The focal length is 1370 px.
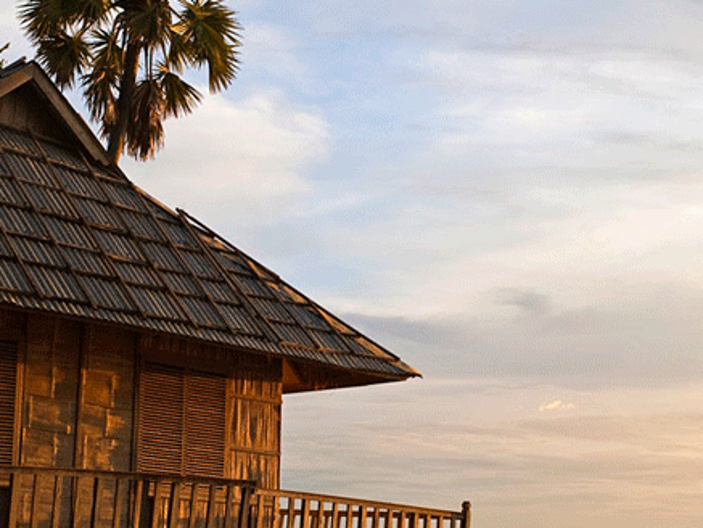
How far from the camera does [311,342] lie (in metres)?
20.5

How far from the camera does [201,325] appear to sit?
19.0m

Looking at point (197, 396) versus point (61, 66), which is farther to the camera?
point (61, 66)

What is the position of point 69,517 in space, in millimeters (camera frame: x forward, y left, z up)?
(18159, 3720, -3351)

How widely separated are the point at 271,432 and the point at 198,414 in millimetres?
1536

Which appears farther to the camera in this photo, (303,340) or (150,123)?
(150,123)

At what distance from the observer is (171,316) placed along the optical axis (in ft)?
61.5

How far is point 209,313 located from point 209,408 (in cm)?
160

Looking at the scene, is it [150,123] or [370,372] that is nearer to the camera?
[370,372]

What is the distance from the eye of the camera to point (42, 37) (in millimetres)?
31189

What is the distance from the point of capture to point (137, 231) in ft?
67.8

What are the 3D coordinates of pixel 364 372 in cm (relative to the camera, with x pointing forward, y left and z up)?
(2104, -20, -167)

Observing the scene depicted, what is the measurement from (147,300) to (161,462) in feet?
7.88

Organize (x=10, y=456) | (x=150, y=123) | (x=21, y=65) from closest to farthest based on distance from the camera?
(x=10, y=456), (x=21, y=65), (x=150, y=123)

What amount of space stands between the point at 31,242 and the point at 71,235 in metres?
0.92

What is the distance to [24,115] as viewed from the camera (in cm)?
2145

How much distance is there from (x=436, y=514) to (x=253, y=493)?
3240 millimetres

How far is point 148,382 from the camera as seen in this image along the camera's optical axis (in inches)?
766

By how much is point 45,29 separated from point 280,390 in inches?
505

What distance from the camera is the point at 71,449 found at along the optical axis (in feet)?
60.1

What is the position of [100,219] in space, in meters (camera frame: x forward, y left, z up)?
(20.25, 3.67, 0.64)

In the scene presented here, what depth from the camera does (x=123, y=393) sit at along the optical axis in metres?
19.1

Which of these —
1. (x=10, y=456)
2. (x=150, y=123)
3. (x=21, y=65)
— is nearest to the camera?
(x=10, y=456)
